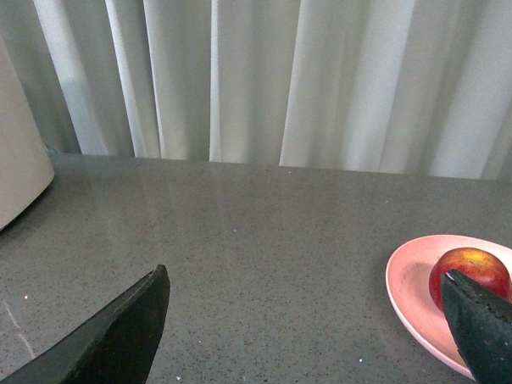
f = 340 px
Q: Side of the apple with respect to the end effector: left or right?
A: I'm going with right.
Q: what's the forward distance to the apple from the fingertips along the approach axis
Report lengths in m. A rough figure will do.
A: About 0.20 meters along the axis.
Q: Moving forward 0.7 meters along where it's aimed, does the hand stay short of the plate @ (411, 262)? Return a boolean.
A: False
Q: Compared with the jaws, is the plate on the left or the right?
A: right
